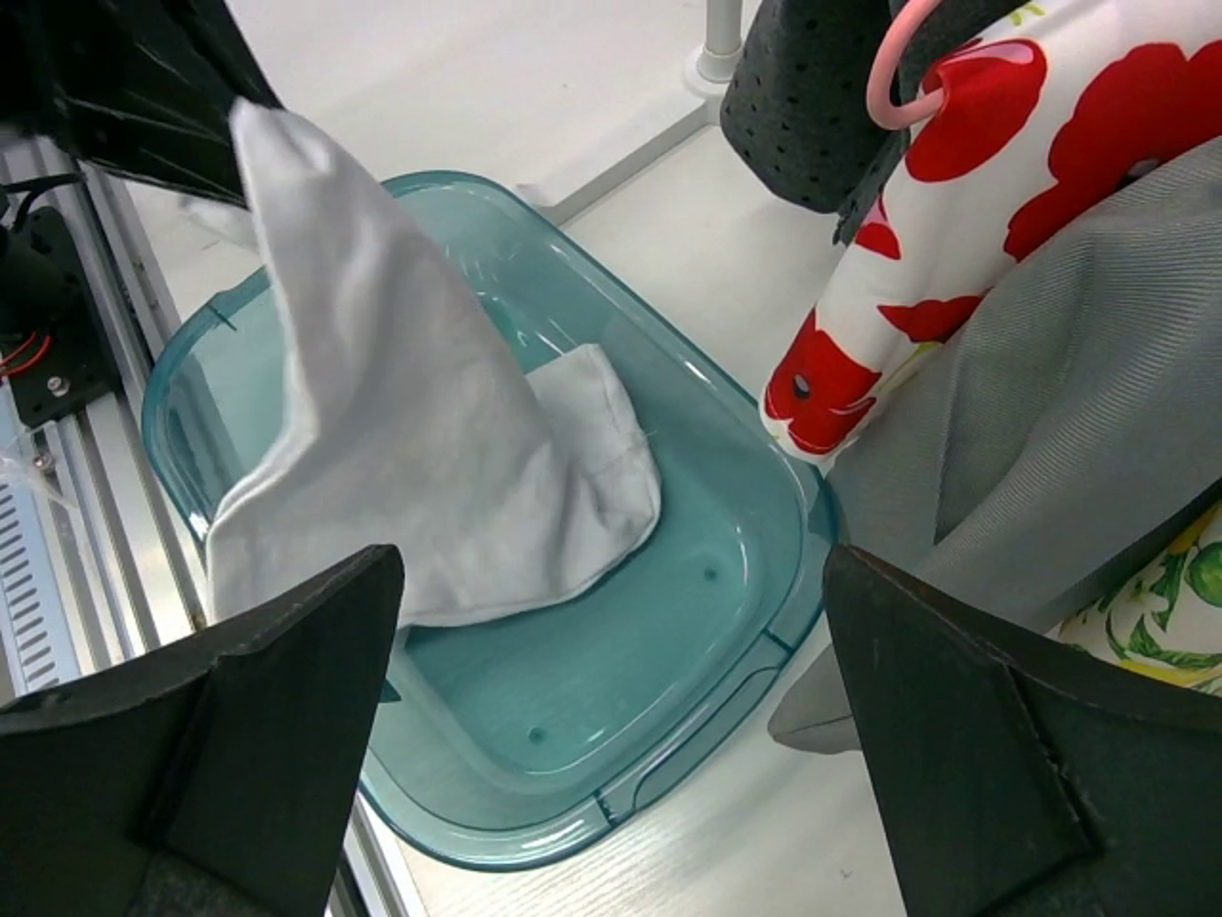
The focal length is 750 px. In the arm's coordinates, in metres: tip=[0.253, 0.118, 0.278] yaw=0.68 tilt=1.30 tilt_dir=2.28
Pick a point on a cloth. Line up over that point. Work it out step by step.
Cloth: at (510, 488)
Spot straight below the gripper: (667, 713)
Error right in the picture ≈ -0.077 m
Error up in the picture ≈ 0.110 m
Picture right, in the arm's axes = (cos(yaw), sin(yaw)) = (cos(0.68), sin(0.68)) = (0.778, 0.629)
Picture up, in the arm's axes = (-sin(yaw), cos(yaw)) = (-0.629, 0.778)
Move = error right · picture right + error up · picture up = -0.077 · (0.778, 0.629) + 0.110 · (-0.629, 0.778) = (-0.129, 0.037) m
Target = tip + move = (0.253, 0.118) + (-0.129, 0.037) = (0.124, 0.155) m
Distance to move = √((-0.129)² + 0.037²) = 0.134 m
Lined up to begin with (within 0.02 m)? 0.134 ≥ 0.02, so no
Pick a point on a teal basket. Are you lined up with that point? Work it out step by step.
Teal basket: at (527, 730)
Spot straight below the gripper: (667, 713)
Error right in the picture ≈ -0.075 m
Error up in the picture ≈ -0.006 m
Picture right, in the arm's axes = (cos(yaw), sin(yaw)) = (cos(0.68), sin(0.68)) = (0.778, 0.629)
Picture up, in the arm's axes = (-sin(yaw), cos(yaw)) = (-0.629, 0.778)
Move = error right · picture right + error up · picture up = -0.075 · (0.778, 0.629) + (-0.006) · (-0.629, 0.778) = (-0.055, -0.052) m
Target = tip + move = (0.253, 0.118) + (-0.055, -0.052) = (0.198, 0.066) m
Distance to move = √((-0.055)² + (-0.052)²) = 0.076 m
Lined up (within 0.02 m)? 0.076 ≥ 0.02, so no
